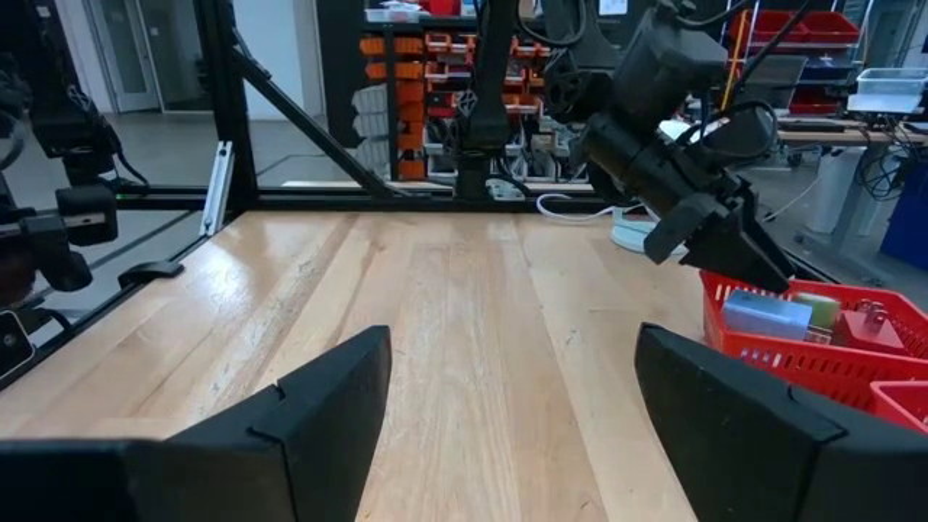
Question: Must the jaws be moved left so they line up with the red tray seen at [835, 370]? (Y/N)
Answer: N.

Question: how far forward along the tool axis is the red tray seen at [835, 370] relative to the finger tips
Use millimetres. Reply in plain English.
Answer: Along the gripper's pointing direction, the red tray seen at [835, 370] lies ahead of the fingertips by 167 mm.

